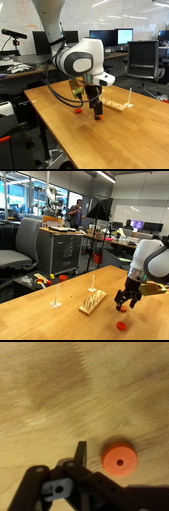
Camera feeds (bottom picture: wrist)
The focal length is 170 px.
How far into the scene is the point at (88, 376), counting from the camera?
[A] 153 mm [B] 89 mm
A
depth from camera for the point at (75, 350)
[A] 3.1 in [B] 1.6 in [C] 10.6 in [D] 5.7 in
D
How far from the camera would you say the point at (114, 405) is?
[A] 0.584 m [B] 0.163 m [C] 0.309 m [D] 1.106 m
B
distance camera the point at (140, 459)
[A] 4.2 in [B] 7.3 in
B
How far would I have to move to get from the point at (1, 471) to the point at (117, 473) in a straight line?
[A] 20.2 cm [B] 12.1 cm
B
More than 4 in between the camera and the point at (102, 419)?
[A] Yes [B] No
A
